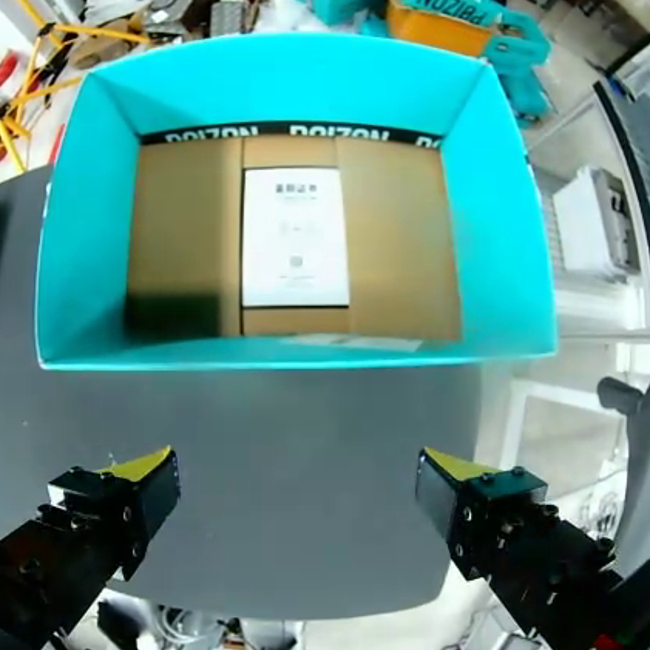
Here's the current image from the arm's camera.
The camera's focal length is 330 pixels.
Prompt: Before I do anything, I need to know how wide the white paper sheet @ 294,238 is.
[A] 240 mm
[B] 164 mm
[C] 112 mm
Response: [C]

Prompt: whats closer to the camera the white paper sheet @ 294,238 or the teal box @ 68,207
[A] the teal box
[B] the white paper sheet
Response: [A]

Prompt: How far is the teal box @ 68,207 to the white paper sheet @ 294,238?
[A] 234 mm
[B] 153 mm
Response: [A]

